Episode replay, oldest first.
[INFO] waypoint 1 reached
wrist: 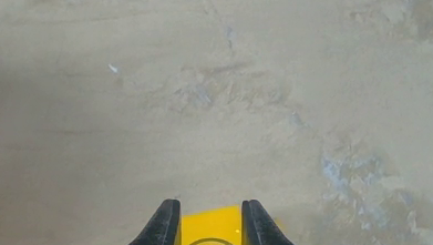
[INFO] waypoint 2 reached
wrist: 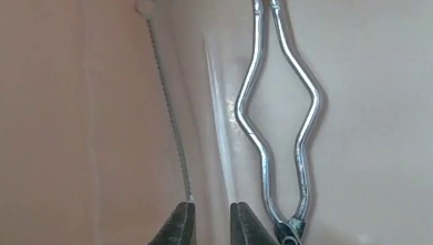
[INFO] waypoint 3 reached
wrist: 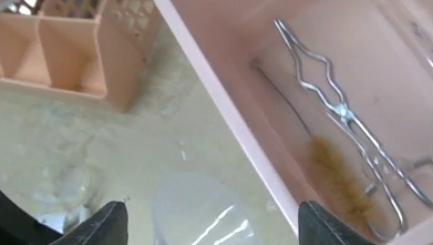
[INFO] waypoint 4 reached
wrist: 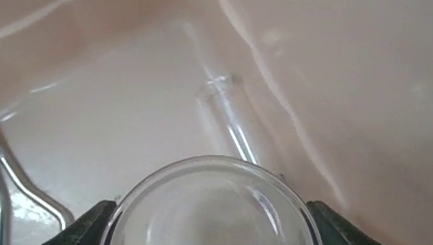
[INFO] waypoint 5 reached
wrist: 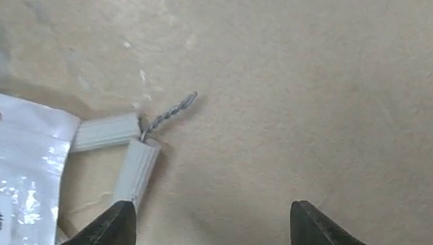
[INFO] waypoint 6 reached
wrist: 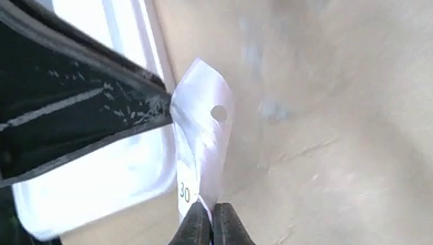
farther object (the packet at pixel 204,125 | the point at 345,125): point at 345,125
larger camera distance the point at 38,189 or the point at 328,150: point at 38,189
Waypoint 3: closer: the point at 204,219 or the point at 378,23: point at 204,219
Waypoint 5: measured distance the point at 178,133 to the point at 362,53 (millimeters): 70
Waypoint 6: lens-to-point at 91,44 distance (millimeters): 205
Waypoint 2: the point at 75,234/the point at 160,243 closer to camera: point at 160,243
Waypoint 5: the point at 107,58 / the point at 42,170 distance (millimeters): 46
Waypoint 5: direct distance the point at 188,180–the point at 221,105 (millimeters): 30
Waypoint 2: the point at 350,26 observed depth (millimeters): 185
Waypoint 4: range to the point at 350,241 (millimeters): 104
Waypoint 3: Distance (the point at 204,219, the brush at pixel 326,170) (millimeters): 204
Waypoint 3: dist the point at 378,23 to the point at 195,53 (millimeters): 204
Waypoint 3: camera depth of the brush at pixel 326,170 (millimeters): 423
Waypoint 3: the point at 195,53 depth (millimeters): 346
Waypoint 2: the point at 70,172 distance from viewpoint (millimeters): 153
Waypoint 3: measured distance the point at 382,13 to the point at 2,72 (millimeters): 429
